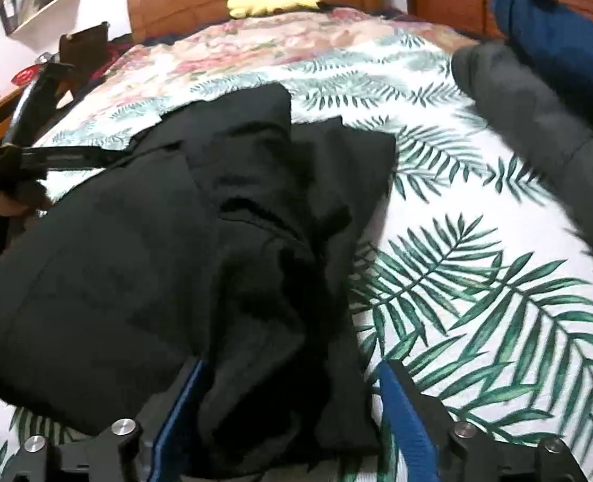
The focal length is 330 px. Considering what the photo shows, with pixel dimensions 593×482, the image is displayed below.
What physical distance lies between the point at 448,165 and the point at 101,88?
1451 mm

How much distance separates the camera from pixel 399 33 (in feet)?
1.961

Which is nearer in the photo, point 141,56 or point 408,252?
point 408,252

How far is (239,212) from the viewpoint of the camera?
13.3cm

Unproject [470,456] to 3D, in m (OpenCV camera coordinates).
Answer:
(0.041, 0.049, 0.056)

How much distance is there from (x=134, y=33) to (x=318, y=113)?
1.922 metres

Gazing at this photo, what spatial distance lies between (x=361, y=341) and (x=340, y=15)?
1.662m

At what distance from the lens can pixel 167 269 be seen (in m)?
0.123

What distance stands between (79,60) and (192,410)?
1.693 metres

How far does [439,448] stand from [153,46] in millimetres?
1916

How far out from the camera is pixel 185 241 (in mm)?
127

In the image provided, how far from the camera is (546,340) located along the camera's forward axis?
111mm

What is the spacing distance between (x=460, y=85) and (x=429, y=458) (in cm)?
35.2

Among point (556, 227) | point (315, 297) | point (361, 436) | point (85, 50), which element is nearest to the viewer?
point (361, 436)

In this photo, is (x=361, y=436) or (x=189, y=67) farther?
(x=189, y=67)

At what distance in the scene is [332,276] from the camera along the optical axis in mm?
144

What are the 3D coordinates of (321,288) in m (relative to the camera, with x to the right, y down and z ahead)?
(0.010, 0.019, 0.132)

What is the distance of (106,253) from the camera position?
12.7 cm

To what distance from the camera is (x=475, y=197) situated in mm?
200

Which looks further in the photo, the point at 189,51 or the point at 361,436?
the point at 189,51

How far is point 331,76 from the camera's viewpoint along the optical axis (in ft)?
1.623

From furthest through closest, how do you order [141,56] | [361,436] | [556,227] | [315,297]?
[141,56], [556,227], [315,297], [361,436]

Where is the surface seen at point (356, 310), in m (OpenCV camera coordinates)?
(0.030, 0.034, 0.158)
